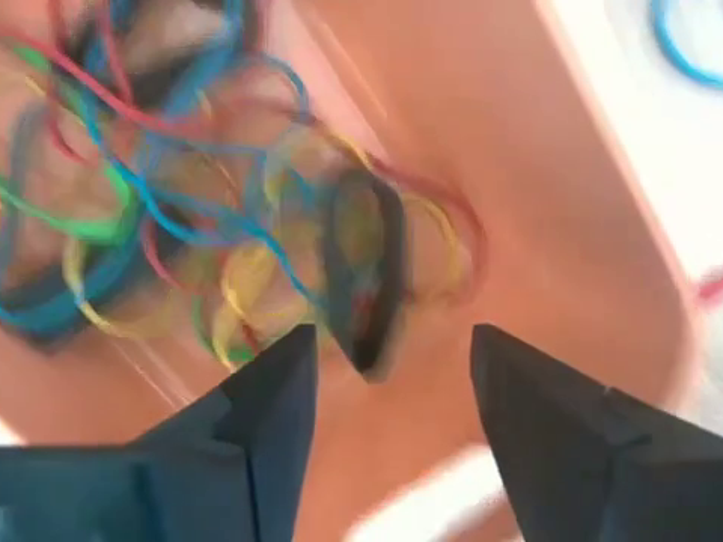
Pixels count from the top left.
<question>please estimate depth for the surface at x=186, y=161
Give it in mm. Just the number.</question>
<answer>141</answer>
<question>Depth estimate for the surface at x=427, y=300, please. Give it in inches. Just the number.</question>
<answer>7</answer>
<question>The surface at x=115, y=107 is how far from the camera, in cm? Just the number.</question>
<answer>12</answer>
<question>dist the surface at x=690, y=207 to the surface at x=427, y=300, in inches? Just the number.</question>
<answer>4</answer>
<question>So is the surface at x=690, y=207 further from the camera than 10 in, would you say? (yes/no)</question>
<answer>No</answer>
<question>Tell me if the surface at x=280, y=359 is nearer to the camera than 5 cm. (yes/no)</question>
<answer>No</answer>
